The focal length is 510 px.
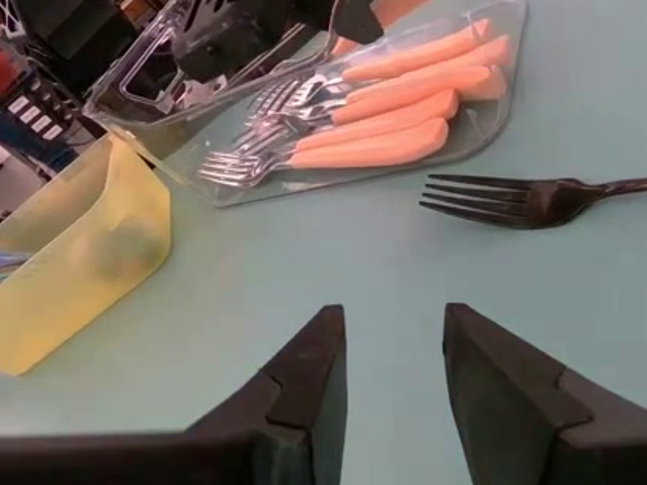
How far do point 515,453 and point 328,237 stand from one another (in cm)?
21.5

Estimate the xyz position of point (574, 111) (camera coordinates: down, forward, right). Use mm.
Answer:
(-61, 230, 117)

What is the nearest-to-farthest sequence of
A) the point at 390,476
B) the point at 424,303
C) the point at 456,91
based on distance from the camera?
the point at 390,476 < the point at 424,303 < the point at 456,91

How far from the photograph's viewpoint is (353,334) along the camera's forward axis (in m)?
0.228

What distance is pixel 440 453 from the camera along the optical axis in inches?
6.78

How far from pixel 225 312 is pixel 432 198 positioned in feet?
0.446

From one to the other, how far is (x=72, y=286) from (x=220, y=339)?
0.468 ft

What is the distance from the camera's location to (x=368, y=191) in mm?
284

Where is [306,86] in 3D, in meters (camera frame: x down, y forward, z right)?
(-0.119, 0.385, -0.013)

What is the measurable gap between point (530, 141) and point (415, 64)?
0.324 ft

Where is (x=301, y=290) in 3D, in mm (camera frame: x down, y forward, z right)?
(25, 267, -11)

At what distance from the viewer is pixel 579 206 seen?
0.194 metres

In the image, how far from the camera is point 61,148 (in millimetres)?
1859

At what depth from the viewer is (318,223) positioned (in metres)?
0.294

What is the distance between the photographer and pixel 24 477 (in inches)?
1.41

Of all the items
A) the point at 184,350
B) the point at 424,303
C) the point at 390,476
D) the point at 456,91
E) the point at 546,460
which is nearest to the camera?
the point at 546,460

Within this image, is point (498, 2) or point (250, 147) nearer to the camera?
point (498, 2)

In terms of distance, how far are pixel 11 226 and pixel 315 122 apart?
0.957ft

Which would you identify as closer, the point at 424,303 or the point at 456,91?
the point at 424,303

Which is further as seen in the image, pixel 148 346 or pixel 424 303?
pixel 148 346

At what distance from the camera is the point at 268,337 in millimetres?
260

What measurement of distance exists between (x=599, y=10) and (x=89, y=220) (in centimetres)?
32.4

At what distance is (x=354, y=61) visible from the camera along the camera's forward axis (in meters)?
0.388
